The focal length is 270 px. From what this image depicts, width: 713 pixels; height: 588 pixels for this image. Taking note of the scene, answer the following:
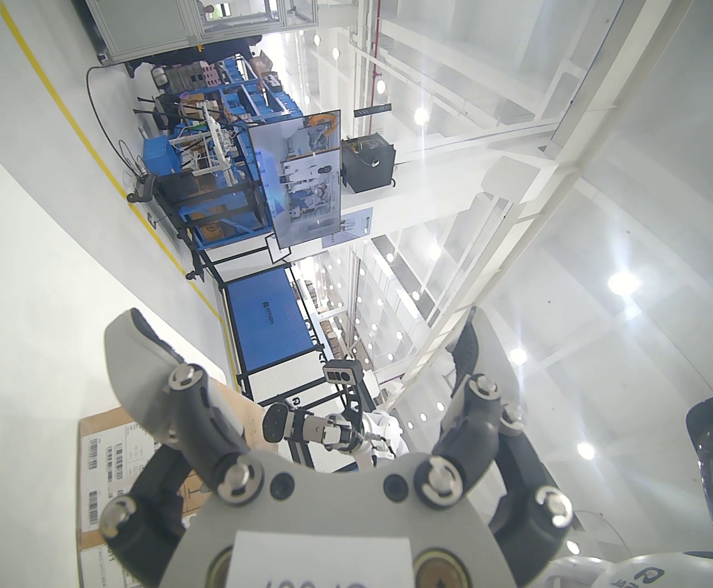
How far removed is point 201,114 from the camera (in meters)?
3.656

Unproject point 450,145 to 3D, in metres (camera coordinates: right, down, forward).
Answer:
(1.619, -2.264, 3.832)

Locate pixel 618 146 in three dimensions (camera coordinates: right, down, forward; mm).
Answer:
(3627, -1989, 3145)

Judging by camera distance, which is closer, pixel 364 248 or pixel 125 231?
pixel 125 231

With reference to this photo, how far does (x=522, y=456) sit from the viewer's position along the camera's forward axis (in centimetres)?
7.2

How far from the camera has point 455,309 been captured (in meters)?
5.286

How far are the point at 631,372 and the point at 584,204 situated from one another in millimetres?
2610

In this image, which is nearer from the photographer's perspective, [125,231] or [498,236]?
[125,231]

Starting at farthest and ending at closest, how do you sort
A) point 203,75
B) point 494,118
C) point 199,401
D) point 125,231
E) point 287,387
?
1. point 203,75
2. point 494,118
3. point 287,387
4. point 125,231
5. point 199,401

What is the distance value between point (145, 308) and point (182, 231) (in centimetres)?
264.4

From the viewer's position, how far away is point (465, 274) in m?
4.944

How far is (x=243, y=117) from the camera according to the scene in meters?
3.968

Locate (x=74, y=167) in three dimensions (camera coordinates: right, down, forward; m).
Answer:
(-1.553, -0.768, 1.430)

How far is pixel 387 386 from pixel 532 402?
2946mm

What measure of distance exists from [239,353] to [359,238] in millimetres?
2415

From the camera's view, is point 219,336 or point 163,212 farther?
point 219,336

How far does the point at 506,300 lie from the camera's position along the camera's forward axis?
5003 mm

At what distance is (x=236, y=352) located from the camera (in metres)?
3.608

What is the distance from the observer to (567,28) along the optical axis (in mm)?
2674

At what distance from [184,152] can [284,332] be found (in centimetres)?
255.1

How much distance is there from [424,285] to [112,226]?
5189mm

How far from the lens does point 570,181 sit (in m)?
3.862

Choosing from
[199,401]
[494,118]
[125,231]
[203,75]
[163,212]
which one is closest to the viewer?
[199,401]
